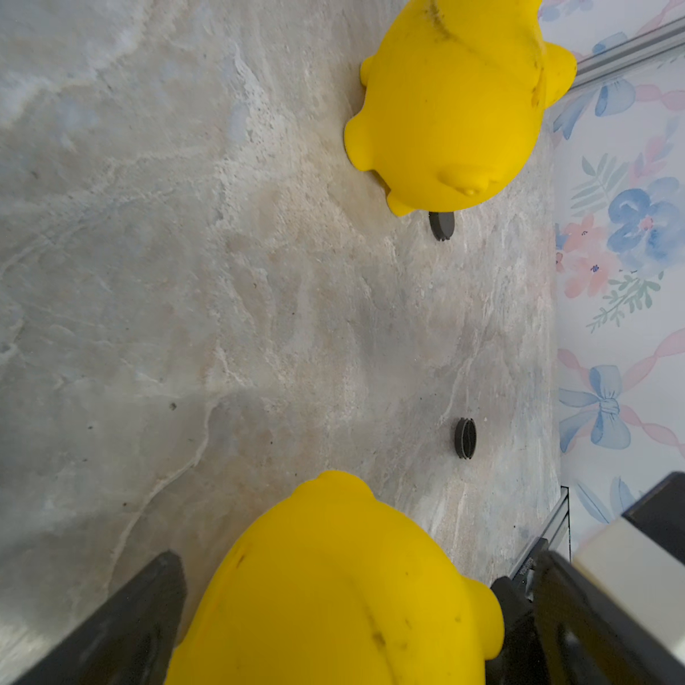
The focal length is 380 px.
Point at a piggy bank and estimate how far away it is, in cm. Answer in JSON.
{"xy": [466, 77], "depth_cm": 18.1}
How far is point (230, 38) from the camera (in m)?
0.167
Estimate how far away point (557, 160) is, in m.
0.728
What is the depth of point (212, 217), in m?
0.158
